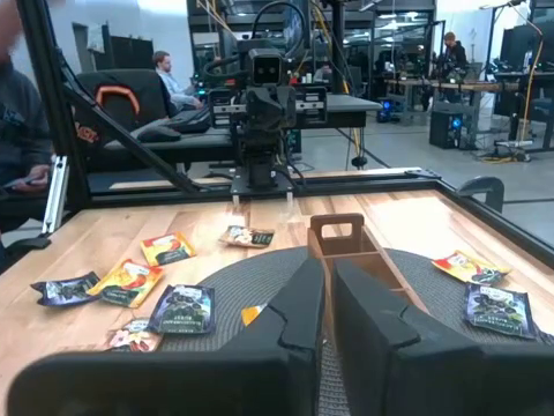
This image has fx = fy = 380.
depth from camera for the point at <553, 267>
45.4 cm.
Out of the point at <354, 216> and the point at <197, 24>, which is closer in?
The point at <354, 216>.
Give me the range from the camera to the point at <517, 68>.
409.6 cm.
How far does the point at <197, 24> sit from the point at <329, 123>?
384.1 cm.
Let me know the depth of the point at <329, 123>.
106.3 cm.
